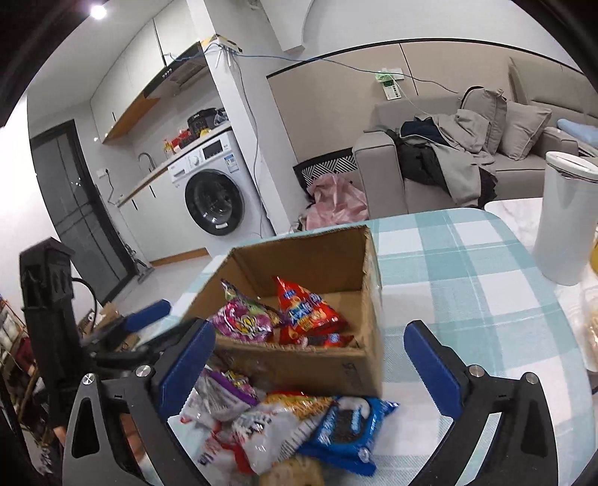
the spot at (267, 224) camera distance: 151 centimeters
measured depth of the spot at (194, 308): 24 centimeters
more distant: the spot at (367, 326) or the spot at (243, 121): the spot at (243, 121)
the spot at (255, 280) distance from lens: 34 centimeters
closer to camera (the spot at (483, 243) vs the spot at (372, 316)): the spot at (372, 316)
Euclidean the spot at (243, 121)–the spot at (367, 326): 137 centimeters
